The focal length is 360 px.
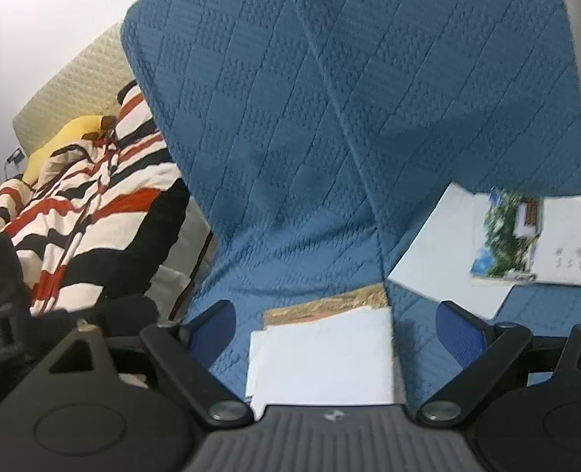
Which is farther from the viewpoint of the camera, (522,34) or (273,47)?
(273,47)

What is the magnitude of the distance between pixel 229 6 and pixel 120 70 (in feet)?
4.357

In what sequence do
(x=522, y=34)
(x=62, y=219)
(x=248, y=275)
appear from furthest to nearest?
(x=62, y=219)
(x=248, y=275)
(x=522, y=34)

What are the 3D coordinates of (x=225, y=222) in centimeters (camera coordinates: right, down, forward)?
(-13.2, -2.7, 73.4)

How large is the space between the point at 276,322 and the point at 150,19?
1.780 ft

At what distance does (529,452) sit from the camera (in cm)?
4.0

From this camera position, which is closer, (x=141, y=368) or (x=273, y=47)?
(x=141, y=368)

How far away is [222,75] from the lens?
54.5 cm

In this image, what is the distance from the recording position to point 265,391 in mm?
417

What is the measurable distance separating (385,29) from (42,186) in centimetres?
163.7

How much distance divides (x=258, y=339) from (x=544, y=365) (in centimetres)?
43.8

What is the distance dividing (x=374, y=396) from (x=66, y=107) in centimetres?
208.2

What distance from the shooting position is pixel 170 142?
64.4 cm

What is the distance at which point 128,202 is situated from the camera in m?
0.745

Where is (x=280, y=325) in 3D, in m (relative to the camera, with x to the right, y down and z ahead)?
(-0.014, 0.121, 0.485)

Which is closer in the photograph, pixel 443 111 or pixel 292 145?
pixel 443 111

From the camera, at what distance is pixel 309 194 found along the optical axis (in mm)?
632

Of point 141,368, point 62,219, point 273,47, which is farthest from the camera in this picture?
point 62,219

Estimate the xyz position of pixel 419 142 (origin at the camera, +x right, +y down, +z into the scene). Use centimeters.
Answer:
(18.1, -13.2, 48.3)

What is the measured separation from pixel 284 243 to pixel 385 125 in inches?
11.69

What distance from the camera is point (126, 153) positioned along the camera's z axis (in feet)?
3.921

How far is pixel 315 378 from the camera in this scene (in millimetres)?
405

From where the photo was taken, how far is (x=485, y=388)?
0.199 ft
